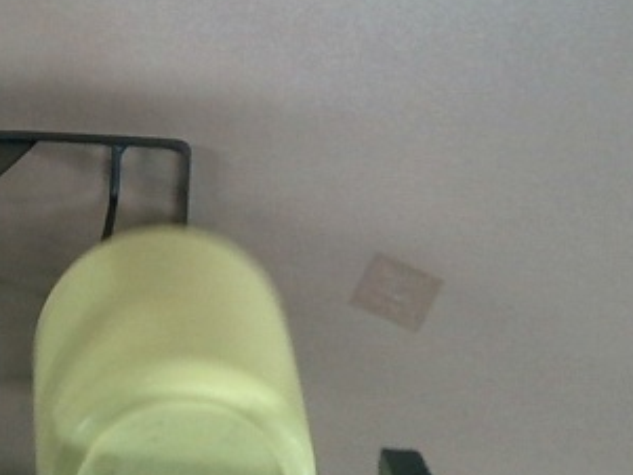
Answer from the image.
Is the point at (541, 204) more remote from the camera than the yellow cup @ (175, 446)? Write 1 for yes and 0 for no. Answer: 1
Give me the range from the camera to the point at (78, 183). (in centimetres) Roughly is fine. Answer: approximately 30 cm
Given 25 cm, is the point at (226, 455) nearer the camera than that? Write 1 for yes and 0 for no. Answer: 1
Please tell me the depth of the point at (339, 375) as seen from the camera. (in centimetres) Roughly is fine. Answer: approximately 33 cm
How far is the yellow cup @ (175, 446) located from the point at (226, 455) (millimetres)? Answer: approximately 10 mm
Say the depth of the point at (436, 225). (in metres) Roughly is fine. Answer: approximately 0.32 m
